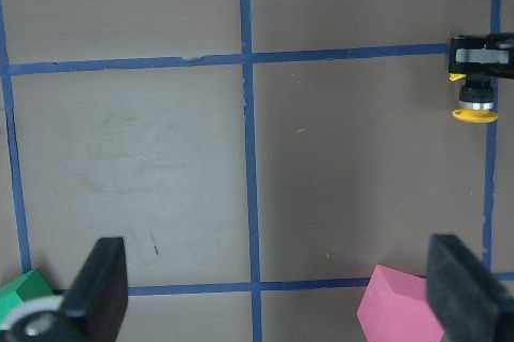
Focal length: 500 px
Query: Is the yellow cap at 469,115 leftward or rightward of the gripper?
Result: Right, I think.
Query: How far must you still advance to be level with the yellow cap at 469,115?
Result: Roughly 30.8 cm.
